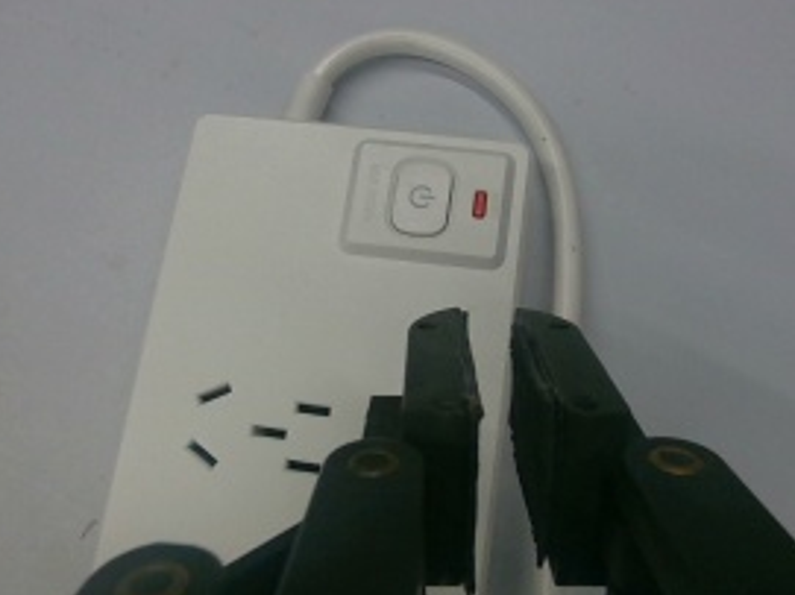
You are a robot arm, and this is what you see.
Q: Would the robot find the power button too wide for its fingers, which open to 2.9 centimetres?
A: No
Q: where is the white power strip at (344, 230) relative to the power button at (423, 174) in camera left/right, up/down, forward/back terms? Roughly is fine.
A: Left 2 centimetres, down 1 centimetre, forward 0 centimetres
